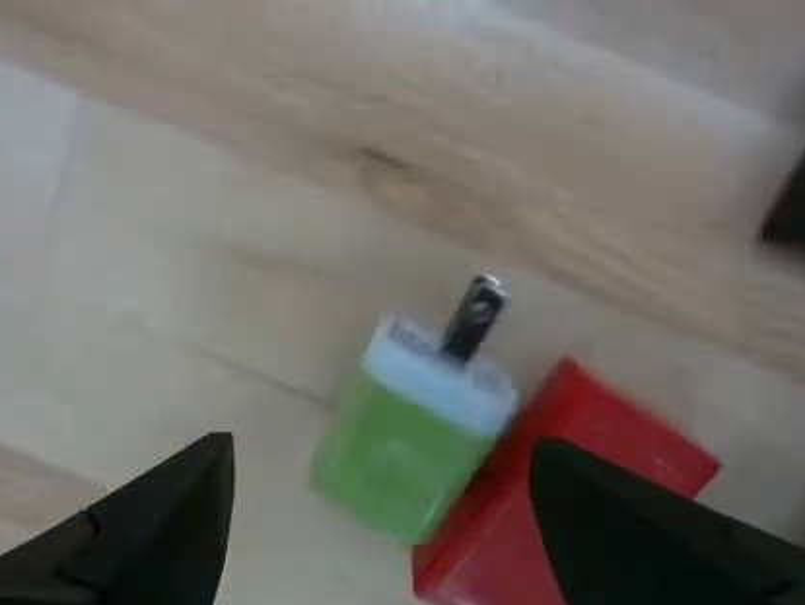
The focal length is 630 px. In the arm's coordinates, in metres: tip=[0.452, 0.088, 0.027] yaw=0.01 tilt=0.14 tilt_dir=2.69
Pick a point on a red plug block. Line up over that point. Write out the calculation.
Red plug block: pixel (483, 572)
Going straight down, the gripper lands at: (387, 424)
Offset right in the picture: about 0.022 m
Offset up in the picture: about -0.034 m
Picture right, in the arm's axes = (cos(yaw), sin(yaw)) = (cos(0.01), sin(0.01)) = (1.000, 0.010)
Picture up, in the arm's axes = (-sin(yaw), cos(yaw)) = (-0.010, 1.000)
Move = offset right * picture right + offset up * picture up = 0.022 * (1.000, 0.010) + (-0.034) * (-0.010, 1.000) = (0.022, -0.034) m
Goal = tip + move = (0.452, 0.088) + (0.022, -0.034) = (0.474, 0.054) m
Distance to move = sqrt(0.022^2 + (-0.034)^2) = 0.040 m
Lined up before moving (within 0.02 m)? 0.040 >= 0.02, so no
